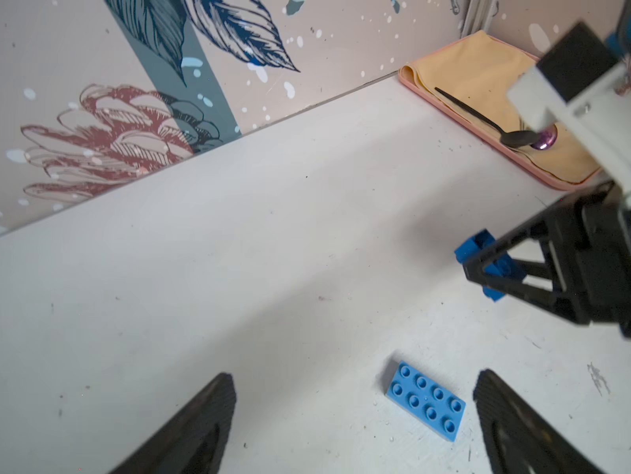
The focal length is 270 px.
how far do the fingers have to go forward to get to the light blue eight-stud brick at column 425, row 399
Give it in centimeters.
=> ~8.3 cm
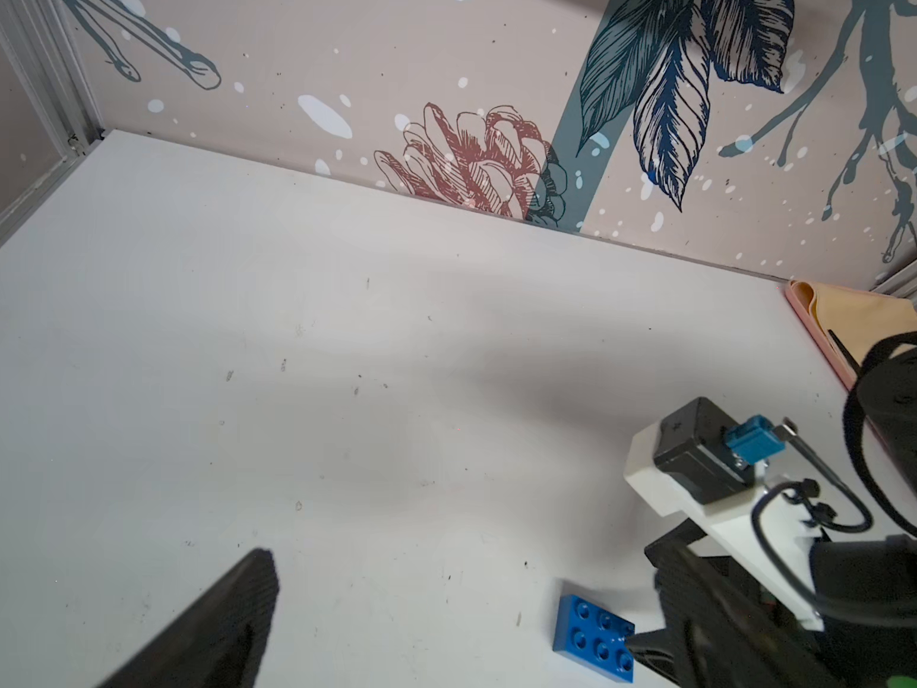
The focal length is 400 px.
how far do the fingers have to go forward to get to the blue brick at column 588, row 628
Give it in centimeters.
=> ~9.1 cm
